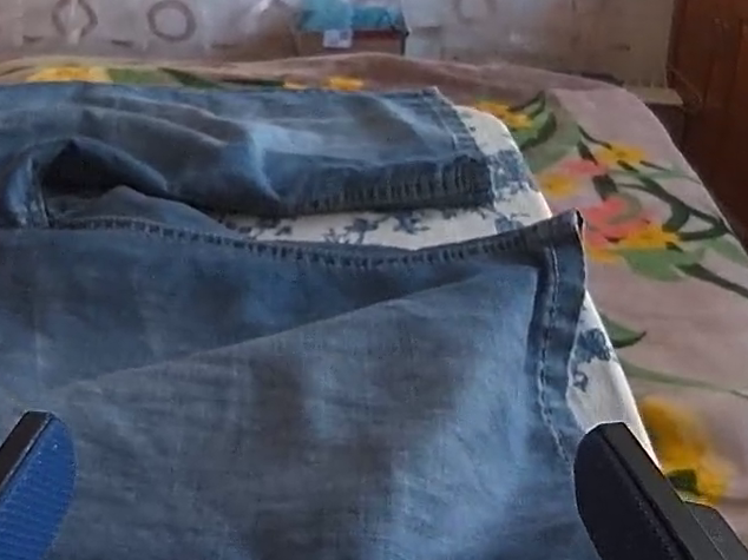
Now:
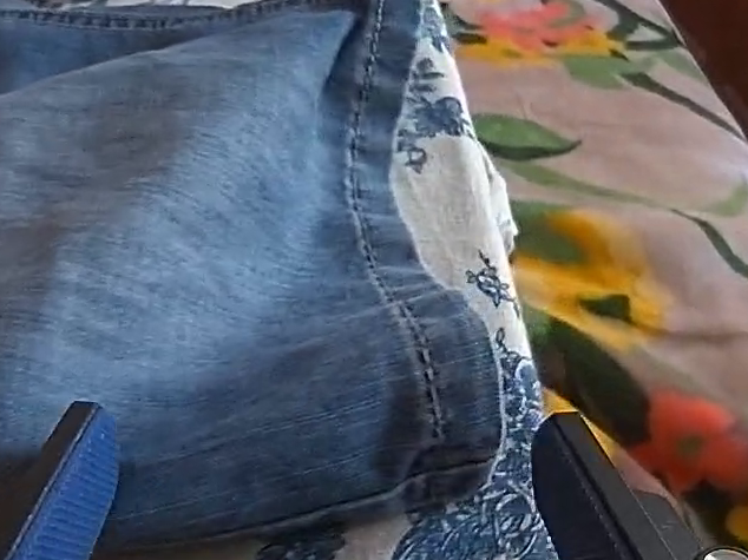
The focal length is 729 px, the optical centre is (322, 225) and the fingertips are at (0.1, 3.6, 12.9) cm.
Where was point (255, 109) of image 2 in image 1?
[496, 355]
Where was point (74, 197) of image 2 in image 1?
[382, 423]
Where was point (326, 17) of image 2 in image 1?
[518, 273]
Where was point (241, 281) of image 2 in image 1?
[491, 479]
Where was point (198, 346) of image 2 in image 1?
[473, 526]
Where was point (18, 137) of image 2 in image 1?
[320, 373]
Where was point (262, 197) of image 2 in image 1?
[502, 419]
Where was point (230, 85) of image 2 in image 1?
[477, 337]
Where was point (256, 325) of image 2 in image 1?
[506, 510]
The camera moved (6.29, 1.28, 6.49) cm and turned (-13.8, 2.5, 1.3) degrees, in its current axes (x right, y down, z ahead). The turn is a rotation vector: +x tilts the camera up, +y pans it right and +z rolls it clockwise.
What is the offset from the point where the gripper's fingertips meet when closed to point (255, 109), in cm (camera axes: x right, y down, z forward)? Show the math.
Match in image 1: (496, 355)
Lens distortion: small
Without the rotation = (496, 355) rotated by (13.8, -2.5, -1.3) degrees = (461, 174)
Shift in x = 461 − 255 = 206 px
Pixels from centre = 461 − 322 = 139 px
Depth = (focal length × move right − pixels from centre × move ahead) / shift = (729 × 6.29 − 139 × 6.49) / 206 = (4585.41 − 902.11) / 206 = 3683.3 / 206 = 17.9 cm
Right of the camera = (x − centre x) × depth / focal length = (255 − 322) × 17.9 / 729 = -1.6 cm
Down from the camera = (y − centre y) × depth / focal length = (109 − 225) × 17.9 / 729 = -2.8 cm
From the fingertips = (right, down, depth) − fingertips = (-1.6, -2.8, 17.9) − (0.1, 3.6, 12.9) = (-1.7, -6.4, 5.0) cm
Between the fingers? no
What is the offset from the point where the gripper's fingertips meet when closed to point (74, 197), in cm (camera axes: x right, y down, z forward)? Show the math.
Match in image 1: (382, 423)
Lens distortion: small
Without the rotation = (382, 423) rotated by (13.8, -2.5, -1.3) degrees = (351, 241)
Shift in x = 351 − 74 = 277 px
Pixels from centre = 351 − 322 = 29 px
Depth = (focal length × move right − pixels from centre × move ahead) / shift = (729 × 6.29 − 29 × 6.49) / 277 = (4585.41 − 188.21) / 277 = 4397.2 / 277 = 15.9 cm
Right of the camera ≈ -5.6 cm
Down from the camera ≈ -0.6 cm
From the fingertips = (right, down, depth) − fingertips = (-5.6, -0.6, 15.9) − (0.1, 3.6, 12.9) = (-5.7, -4.2, 3.0) cm
Between the fingers? no
